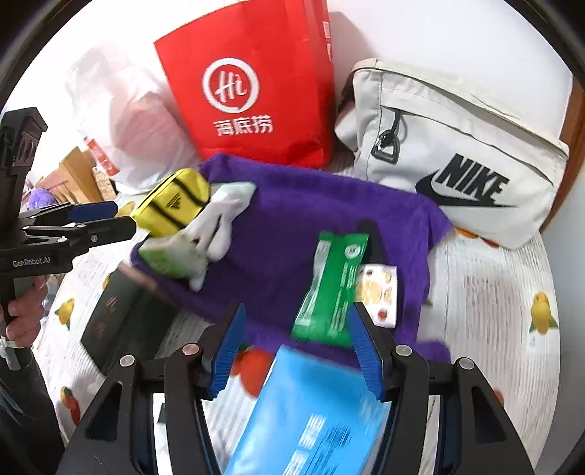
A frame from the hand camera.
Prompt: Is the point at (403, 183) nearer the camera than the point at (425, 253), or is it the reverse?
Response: point at (425, 253)

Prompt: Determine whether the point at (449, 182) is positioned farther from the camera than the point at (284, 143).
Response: No.

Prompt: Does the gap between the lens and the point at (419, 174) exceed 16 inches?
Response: No.

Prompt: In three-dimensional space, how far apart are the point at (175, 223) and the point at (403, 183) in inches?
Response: 11.1

